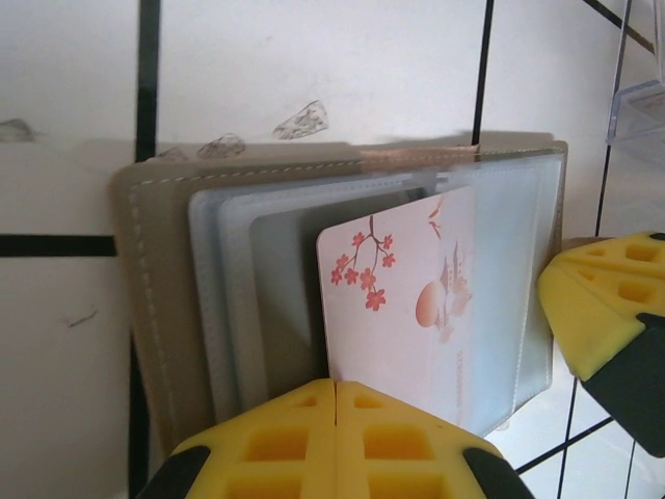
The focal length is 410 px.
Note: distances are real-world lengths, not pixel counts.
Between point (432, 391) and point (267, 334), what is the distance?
60 millimetres

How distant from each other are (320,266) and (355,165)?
3.0 cm

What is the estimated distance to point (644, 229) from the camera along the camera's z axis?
22.7cm

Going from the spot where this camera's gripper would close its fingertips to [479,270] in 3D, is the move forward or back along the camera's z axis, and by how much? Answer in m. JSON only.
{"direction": "forward", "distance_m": 0.032}

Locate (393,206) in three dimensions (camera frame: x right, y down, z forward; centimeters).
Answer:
(1.5, -1.1, 10.1)

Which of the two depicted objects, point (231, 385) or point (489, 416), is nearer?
point (231, 385)

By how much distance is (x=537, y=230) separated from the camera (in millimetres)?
150

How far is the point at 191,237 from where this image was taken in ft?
0.245

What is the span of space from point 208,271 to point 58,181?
30mm

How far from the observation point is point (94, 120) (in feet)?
0.237

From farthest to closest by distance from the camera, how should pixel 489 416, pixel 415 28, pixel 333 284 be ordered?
1. pixel 489 416
2. pixel 415 28
3. pixel 333 284

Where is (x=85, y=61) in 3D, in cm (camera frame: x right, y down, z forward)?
(-4.2, -3.3, 7.0)

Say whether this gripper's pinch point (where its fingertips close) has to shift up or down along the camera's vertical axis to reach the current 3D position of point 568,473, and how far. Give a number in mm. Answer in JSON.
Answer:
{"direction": "down", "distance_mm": 81}

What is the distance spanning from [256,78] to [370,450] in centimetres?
7.7

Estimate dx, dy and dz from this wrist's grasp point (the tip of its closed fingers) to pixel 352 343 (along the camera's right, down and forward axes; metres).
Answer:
(0.004, -0.013, 0.001)

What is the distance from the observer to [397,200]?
0.102 meters

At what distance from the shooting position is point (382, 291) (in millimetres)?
98

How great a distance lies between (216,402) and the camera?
0.267 ft

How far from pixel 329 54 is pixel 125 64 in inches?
1.82

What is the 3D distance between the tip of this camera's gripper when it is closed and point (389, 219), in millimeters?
44

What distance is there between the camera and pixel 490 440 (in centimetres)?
16.3

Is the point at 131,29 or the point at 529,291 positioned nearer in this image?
the point at 131,29

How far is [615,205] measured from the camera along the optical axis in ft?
0.660

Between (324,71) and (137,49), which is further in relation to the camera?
(324,71)

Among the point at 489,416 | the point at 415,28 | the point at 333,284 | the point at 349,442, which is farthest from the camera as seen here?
the point at 489,416

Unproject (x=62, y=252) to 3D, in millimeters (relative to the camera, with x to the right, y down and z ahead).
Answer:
(-47, 0, 72)

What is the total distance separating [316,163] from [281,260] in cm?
2.7
